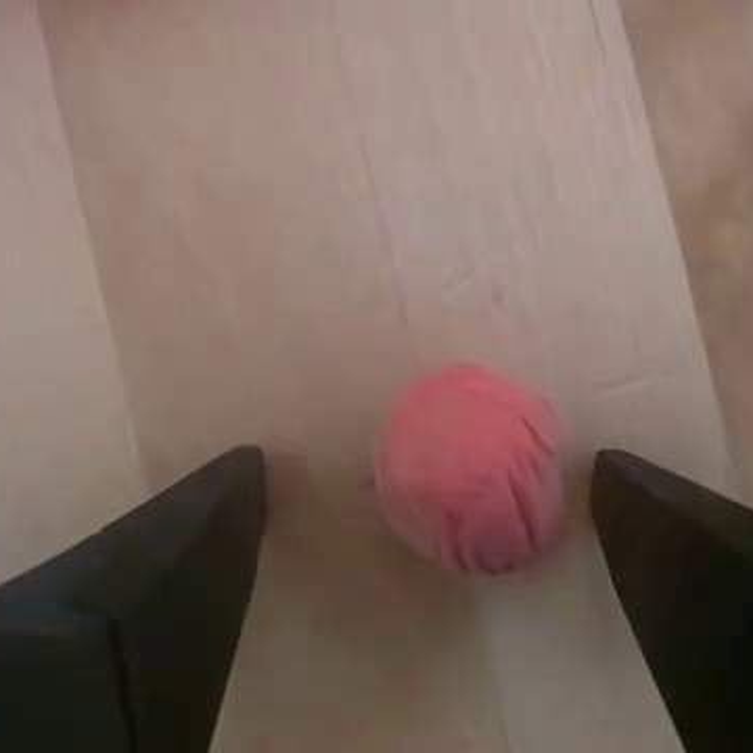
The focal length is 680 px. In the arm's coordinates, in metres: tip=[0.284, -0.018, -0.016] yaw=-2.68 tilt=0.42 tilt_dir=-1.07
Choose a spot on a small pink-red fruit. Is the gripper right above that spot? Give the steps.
Small pink-red fruit: pixel (467, 469)
Where the gripper would land: (436, 489)
Gap right in the picture: about 0.003 m
Gap up in the picture: about 0.004 m
Picture right, in the arm's axes = (cos(yaw), sin(yaw)) = (cos(-2.68), sin(-2.68)) = (-0.895, -0.445)
Picture up, in the arm's axes = (-sin(yaw), cos(yaw)) = (0.445, -0.895)
Move = gap right * picture right + gap up * picture up = 0.003 * (-0.895, -0.445) + 0.004 * (0.445, -0.895) = (-0.001, -0.005) m
New position = tip + move = (0.284, -0.018) + (-0.001, -0.005) = (0.283, -0.023) m
Distance to move = sqrt((-0.001)^2 + (-0.005)^2) = 0.005 m
Lined up (within 0.02 m)? 0.005 < 0.02, so yes
